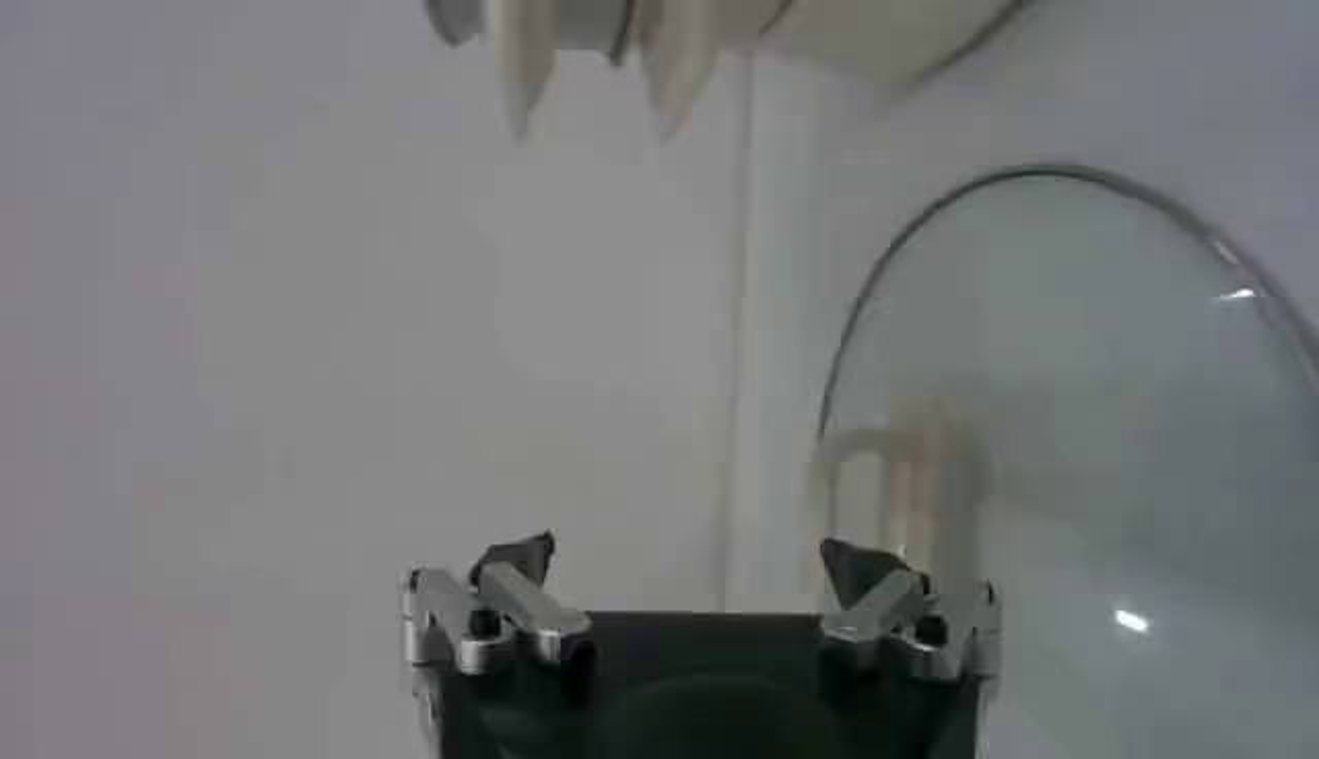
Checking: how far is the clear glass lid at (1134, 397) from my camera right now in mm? Around 209mm.
